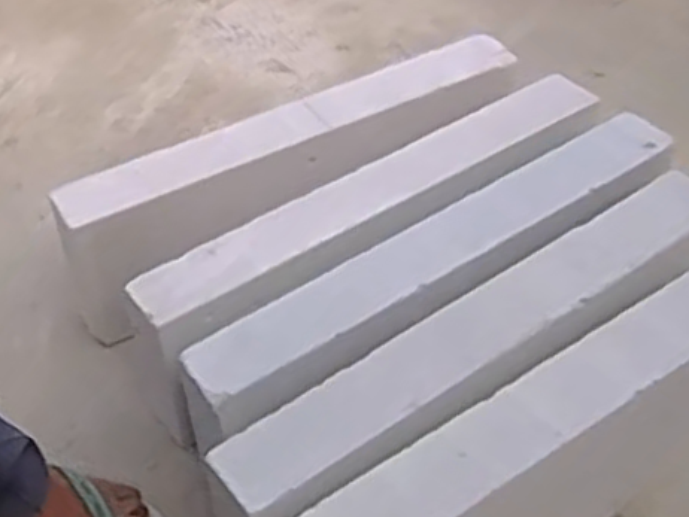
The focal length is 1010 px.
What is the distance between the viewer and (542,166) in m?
1.096

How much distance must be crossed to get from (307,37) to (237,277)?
2.356 feet

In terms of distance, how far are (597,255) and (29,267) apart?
66.7 cm

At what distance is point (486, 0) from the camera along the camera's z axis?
5.471 feet

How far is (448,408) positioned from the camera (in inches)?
34.22

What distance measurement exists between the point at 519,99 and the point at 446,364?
0.388 m

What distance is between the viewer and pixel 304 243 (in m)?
1.022

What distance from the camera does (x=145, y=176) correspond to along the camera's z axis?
3.611ft

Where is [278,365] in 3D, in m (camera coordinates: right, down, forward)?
(-0.061, 0.096, 0.911)

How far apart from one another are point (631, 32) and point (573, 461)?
79.3 centimetres

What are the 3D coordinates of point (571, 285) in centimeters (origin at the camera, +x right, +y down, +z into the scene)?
(21.1, 2.4, 96.2)

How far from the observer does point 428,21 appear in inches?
64.54

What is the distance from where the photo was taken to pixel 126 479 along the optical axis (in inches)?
40.82

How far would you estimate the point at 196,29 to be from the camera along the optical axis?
159.0 cm

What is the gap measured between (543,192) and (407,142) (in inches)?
6.65

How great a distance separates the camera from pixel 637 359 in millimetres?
902

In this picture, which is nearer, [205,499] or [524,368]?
[524,368]

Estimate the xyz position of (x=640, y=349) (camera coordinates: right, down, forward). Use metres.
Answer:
(0.257, 0.078, 0.907)

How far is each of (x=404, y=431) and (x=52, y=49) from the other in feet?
3.285
